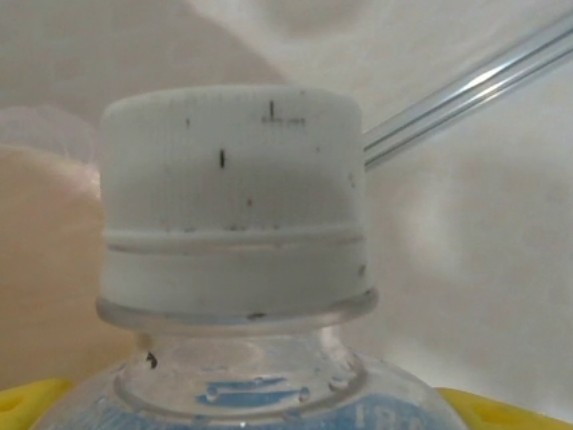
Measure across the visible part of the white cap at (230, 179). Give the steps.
Actual size ≈ 3.2 cm
Opposite edges: (226, 86), (237, 323)
Size in pixels = √((237 - 226)² + (323 - 86)²) = 237 px
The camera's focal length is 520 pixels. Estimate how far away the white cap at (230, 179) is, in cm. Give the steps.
Distance = focal length · actual size / size in pixels = 520 · 3.2 / 237 = 7.0 cm
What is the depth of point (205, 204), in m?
0.071
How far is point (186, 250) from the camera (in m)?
0.072
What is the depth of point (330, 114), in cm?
7.6
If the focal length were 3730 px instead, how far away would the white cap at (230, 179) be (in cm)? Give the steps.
Distance = focal length · actual size / size in pixels = 3730 · 3.2 / 237 = 50.4 cm
